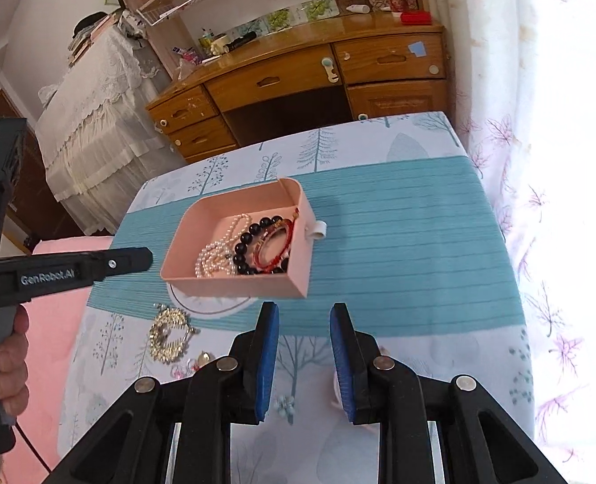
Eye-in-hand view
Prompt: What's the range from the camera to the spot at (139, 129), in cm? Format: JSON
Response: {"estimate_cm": 107.2}

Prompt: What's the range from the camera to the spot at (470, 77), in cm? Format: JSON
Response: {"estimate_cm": 43.6}

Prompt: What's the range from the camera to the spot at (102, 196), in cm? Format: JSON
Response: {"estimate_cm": 141.2}

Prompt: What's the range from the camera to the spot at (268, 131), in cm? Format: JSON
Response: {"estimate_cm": 101.7}

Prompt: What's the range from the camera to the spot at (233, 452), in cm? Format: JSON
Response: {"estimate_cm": 19.7}

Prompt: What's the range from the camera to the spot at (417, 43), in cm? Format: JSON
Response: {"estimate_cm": 58.6}

